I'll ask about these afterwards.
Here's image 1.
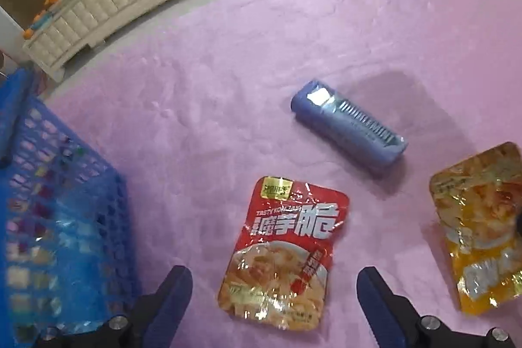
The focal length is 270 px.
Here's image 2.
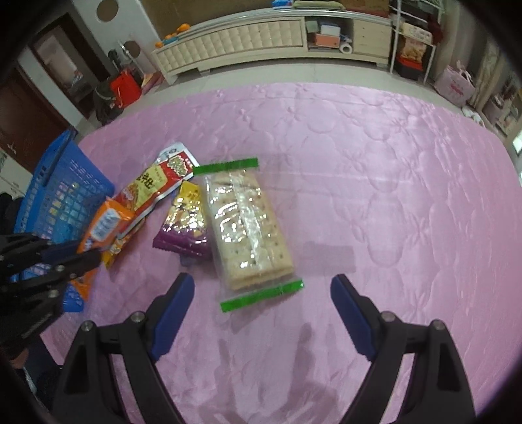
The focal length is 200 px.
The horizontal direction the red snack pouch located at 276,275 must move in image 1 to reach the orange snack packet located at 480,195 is right.
